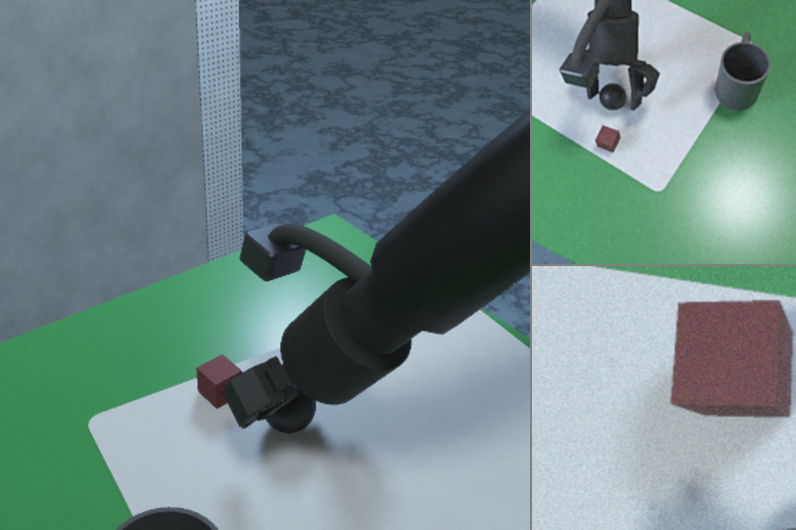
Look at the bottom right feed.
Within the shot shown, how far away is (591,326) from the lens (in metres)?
0.145

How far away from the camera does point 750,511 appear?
4.53 inches

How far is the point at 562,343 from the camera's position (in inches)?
5.84

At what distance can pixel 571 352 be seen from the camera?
0.146 metres

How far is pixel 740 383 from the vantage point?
0.096 metres

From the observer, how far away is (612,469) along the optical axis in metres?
0.134
